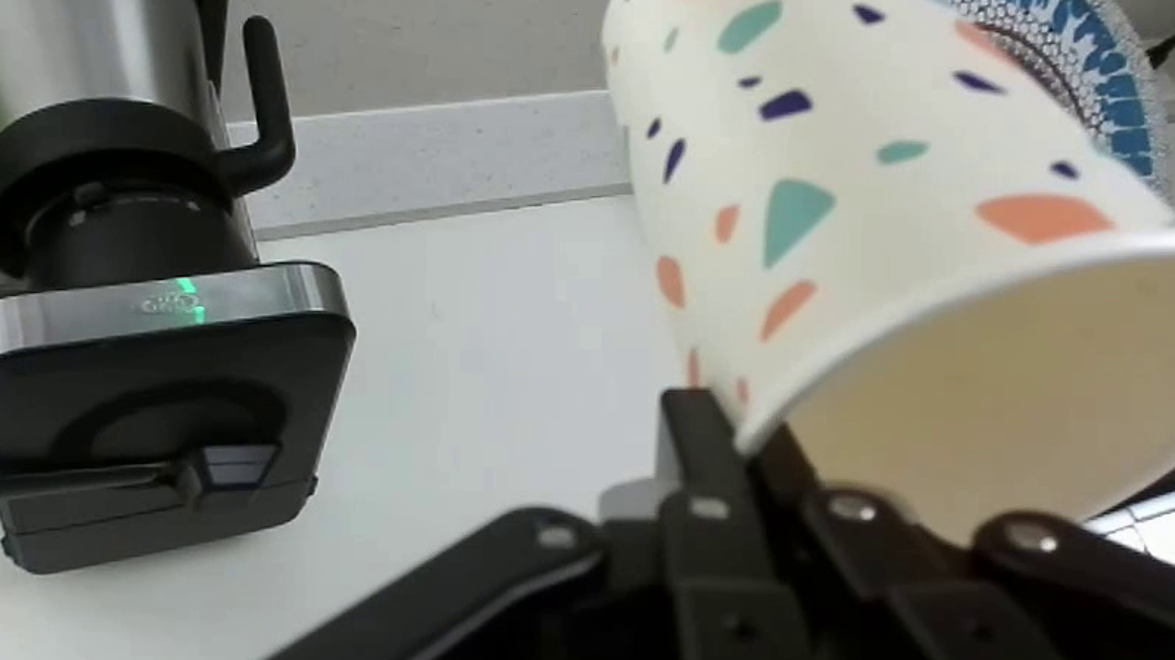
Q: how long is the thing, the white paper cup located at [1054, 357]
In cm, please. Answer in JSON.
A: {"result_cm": 13.2}
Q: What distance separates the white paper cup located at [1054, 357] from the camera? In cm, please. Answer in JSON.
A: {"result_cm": 18.5}
